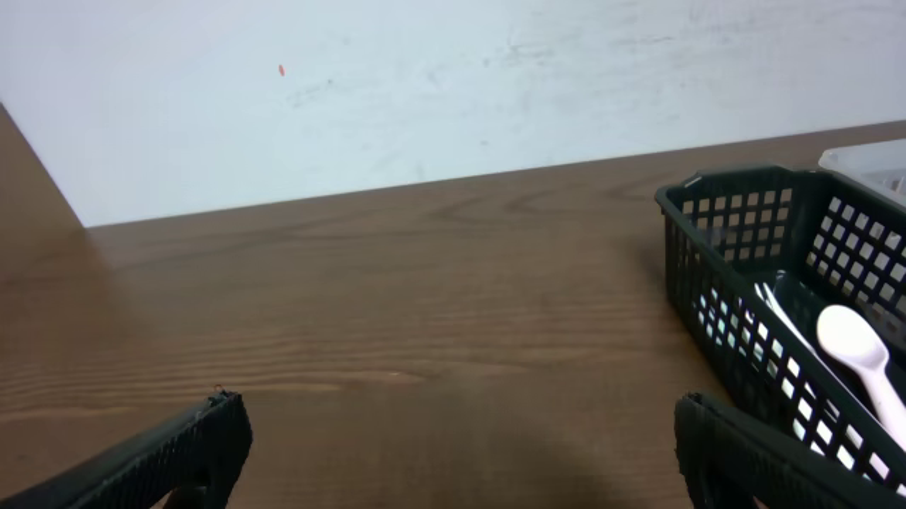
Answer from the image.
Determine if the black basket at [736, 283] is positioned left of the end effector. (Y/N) N.
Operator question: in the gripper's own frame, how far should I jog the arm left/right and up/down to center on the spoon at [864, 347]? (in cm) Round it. 25 to the right, 10 down
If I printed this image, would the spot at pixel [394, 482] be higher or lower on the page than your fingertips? Lower.
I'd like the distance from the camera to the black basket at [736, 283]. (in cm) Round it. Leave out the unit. 23
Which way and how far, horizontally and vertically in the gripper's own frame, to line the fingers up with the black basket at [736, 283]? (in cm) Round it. 14 to the right, 4 down
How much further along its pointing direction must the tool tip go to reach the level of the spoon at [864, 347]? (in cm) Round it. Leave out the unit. 16
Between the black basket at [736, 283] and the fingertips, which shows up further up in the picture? The black basket at [736, 283].
